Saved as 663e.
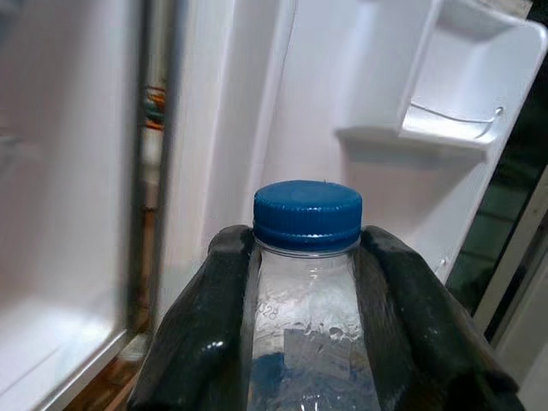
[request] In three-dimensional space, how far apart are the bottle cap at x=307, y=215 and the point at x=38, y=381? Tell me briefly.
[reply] roughly 36.7 cm
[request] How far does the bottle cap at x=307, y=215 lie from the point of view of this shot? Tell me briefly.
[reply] 8.0 cm, roughly.
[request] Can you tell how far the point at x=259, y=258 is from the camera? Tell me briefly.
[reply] Depth: 8.6 cm.
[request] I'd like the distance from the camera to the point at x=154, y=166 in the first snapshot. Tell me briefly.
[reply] Looks like 31.7 cm.
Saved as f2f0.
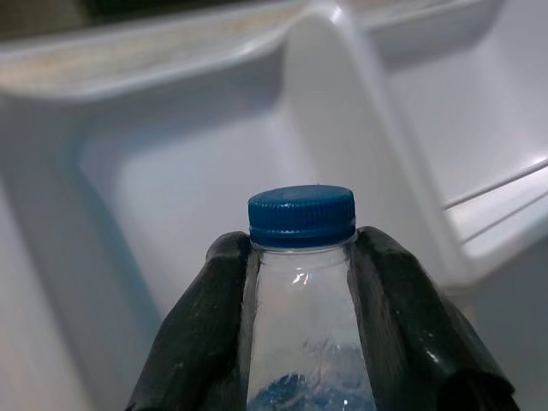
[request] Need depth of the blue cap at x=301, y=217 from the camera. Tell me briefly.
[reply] About 8.3 cm from the camera.
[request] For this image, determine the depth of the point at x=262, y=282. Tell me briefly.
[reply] It's roughly 8.6 cm from the lens.
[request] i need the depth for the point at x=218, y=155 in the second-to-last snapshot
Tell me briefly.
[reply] Roughly 29.8 cm from the viewpoint.
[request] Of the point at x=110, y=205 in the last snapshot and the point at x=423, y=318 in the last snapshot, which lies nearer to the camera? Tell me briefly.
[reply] Closer: the point at x=423, y=318 in the last snapshot
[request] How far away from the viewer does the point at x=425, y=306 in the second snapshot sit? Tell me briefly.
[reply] I'd estimate 6.3 cm.
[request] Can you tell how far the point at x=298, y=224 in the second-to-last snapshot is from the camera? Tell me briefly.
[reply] That's 8.1 cm.
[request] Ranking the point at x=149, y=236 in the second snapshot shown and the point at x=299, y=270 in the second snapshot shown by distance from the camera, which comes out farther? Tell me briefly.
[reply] That's the point at x=149, y=236 in the second snapshot shown.
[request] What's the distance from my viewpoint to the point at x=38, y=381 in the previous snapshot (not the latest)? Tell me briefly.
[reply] Somewhere near 32.0 cm.
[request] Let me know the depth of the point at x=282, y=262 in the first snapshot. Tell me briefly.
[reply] 8.4 cm, roughly.
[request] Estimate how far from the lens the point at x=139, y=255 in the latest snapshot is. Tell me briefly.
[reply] About 14.8 cm from the camera.
